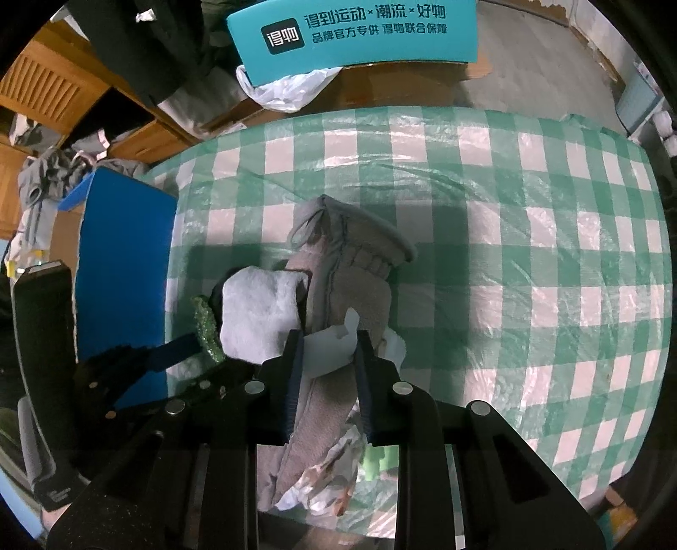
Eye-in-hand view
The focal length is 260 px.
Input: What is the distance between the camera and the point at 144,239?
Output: 21.5 cm.
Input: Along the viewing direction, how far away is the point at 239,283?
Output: 14.9 cm.
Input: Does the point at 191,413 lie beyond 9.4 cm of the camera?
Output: Nope.
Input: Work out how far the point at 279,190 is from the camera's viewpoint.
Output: 22.9 cm.
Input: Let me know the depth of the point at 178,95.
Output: 47.0 cm.
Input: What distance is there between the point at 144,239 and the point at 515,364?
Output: 36.2 cm.
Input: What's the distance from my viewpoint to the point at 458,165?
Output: 18.6 cm.
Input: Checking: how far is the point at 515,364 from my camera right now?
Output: 16.6 cm.
